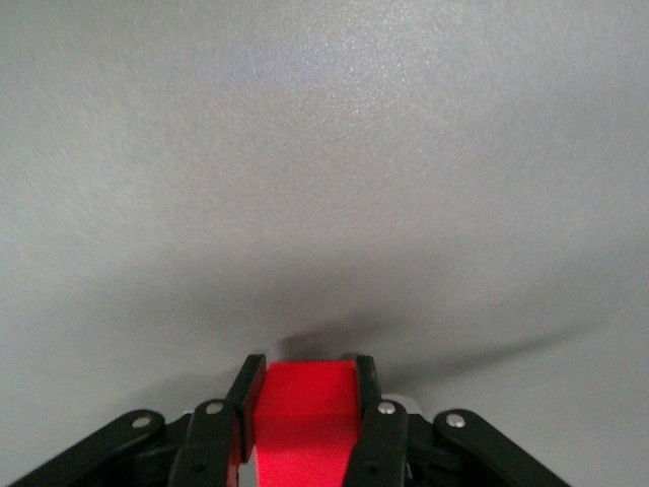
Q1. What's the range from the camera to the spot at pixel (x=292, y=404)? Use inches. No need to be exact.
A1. ~5 in

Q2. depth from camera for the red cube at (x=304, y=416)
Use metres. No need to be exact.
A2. ~0.12 m

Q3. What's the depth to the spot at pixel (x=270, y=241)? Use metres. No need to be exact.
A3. ~0.16 m

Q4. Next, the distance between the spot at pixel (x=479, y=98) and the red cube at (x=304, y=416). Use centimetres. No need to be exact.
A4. ~13 cm

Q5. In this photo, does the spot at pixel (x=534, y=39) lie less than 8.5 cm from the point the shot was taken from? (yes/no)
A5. no

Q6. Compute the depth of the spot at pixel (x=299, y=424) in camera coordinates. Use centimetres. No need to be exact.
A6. ~12 cm

